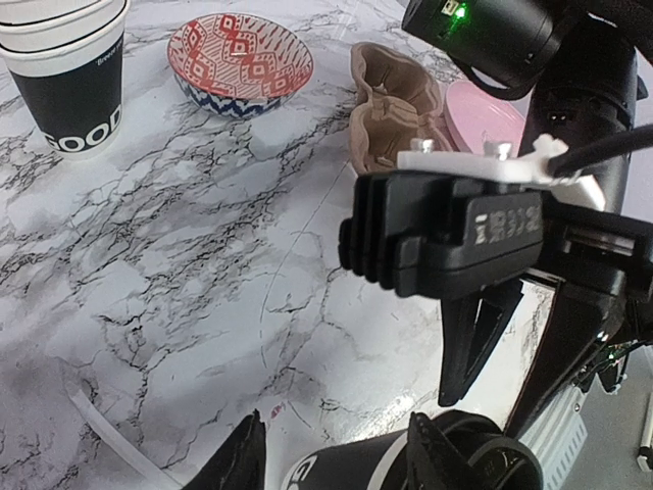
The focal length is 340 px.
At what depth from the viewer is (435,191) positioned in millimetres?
70

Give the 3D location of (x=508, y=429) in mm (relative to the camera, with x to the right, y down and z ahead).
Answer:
(73, 74, 118)

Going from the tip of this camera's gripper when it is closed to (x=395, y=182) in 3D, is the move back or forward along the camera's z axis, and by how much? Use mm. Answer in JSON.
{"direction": "back", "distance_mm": 26}

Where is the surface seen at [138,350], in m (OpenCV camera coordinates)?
(-0.118, 0.060, 0.181)

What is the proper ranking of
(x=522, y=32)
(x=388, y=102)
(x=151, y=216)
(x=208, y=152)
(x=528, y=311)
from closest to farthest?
(x=522, y=32) < (x=151, y=216) < (x=208, y=152) < (x=388, y=102) < (x=528, y=311)

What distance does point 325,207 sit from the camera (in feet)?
0.892

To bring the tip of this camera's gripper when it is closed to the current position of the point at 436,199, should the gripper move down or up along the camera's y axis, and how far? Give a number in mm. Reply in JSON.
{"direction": "up", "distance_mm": 64}

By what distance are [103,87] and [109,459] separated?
0.742ft

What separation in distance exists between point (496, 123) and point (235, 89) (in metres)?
0.358

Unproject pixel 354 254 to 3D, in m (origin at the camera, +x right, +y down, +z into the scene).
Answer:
(0.005, 0.001, 0.078)

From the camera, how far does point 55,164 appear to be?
19.7cm

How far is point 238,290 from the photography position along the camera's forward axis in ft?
0.723

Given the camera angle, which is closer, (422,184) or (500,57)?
(422,184)

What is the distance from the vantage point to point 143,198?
0.712ft

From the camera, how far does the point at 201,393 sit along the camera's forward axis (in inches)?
7.32

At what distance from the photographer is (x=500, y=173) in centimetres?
6.8

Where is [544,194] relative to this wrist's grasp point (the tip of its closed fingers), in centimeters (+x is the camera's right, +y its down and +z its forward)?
(7.9, -7.5, 1.9)

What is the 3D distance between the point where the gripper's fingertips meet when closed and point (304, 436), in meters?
0.125

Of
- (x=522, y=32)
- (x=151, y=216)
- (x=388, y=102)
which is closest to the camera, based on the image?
(x=522, y=32)

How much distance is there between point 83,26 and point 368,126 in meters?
0.231

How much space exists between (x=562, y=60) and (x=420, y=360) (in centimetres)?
22.0

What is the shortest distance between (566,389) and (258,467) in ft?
1.223

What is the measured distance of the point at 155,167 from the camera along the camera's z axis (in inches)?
9.02

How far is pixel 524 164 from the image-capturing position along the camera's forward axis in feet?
0.226

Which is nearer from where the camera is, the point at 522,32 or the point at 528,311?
the point at 522,32

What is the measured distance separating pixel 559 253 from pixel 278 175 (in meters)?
0.213

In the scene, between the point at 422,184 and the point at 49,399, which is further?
the point at 49,399
